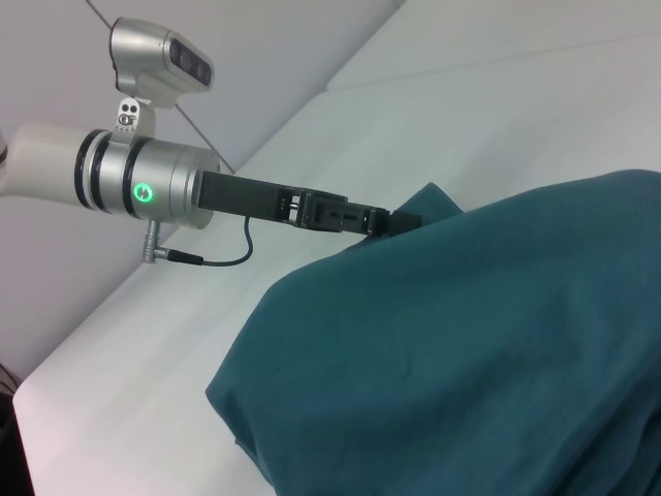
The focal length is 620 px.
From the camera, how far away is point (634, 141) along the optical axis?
1.354 feet

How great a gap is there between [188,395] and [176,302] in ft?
0.617

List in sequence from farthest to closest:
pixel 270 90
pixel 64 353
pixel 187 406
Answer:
pixel 270 90, pixel 64 353, pixel 187 406

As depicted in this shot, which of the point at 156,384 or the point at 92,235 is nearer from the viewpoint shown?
the point at 156,384

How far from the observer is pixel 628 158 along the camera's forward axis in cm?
40.4

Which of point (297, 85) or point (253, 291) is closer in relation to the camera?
point (253, 291)

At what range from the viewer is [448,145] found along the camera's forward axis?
0.568m

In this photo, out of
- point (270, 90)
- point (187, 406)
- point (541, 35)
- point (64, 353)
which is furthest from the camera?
point (270, 90)

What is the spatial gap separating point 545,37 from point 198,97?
1.624 ft

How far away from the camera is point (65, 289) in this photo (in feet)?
2.809

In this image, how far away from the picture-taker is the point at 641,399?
25.6 centimetres

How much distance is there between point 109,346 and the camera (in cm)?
72.1

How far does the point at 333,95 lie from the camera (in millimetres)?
897

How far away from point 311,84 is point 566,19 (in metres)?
0.456

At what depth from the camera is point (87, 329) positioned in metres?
0.823

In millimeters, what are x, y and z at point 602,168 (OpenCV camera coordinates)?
(173, -54, 411)

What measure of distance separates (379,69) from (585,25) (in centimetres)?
32.6

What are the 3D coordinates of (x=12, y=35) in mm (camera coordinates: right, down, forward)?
(-398, -266, 777)

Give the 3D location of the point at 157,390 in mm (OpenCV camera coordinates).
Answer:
(-162, 125, 569)

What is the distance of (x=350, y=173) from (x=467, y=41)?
0.220 m

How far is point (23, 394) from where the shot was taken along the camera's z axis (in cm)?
78.8

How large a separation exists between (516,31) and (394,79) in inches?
6.84

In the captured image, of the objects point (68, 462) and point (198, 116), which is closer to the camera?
point (68, 462)
